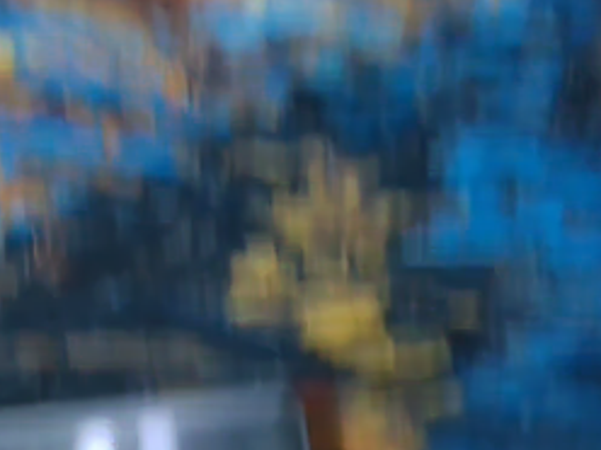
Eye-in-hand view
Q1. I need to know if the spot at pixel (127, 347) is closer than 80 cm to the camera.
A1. Yes.

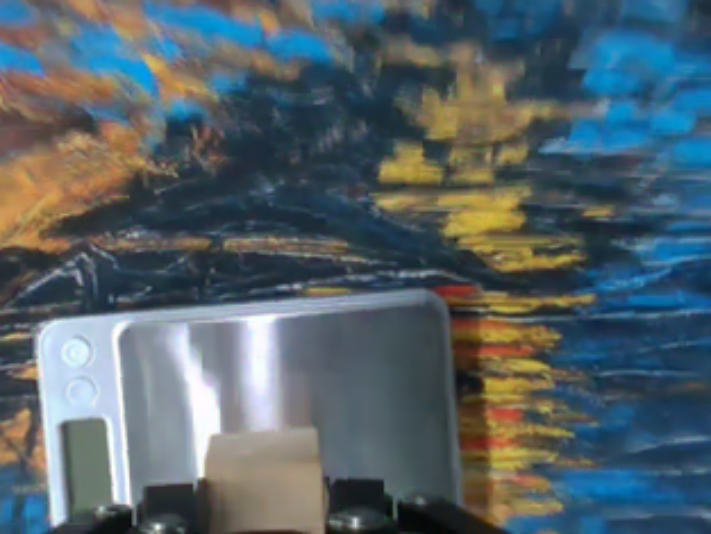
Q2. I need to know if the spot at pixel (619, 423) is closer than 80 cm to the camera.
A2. Yes.

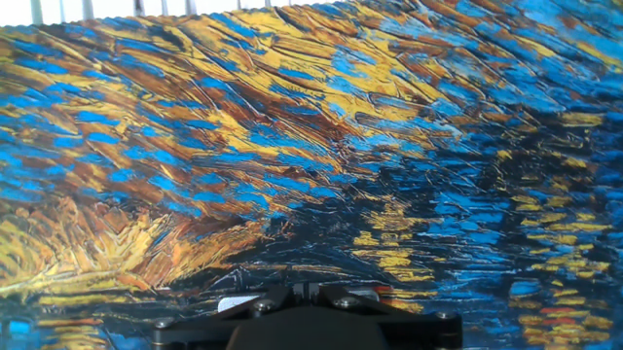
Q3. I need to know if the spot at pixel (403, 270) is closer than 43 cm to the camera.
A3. Yes.

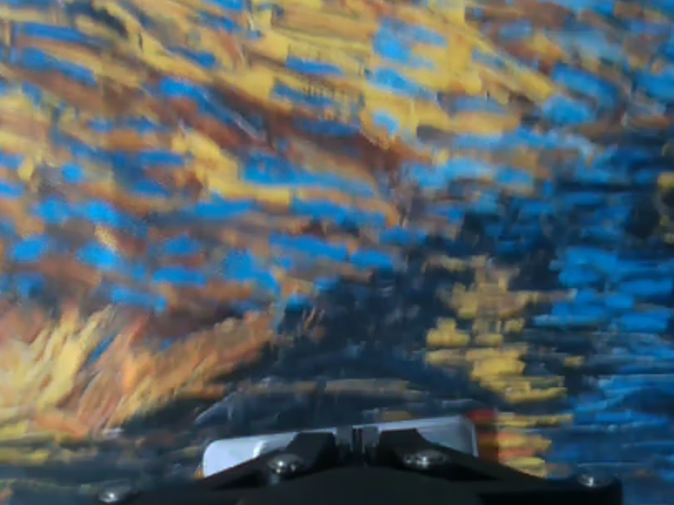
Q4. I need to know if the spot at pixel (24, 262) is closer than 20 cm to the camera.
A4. No.

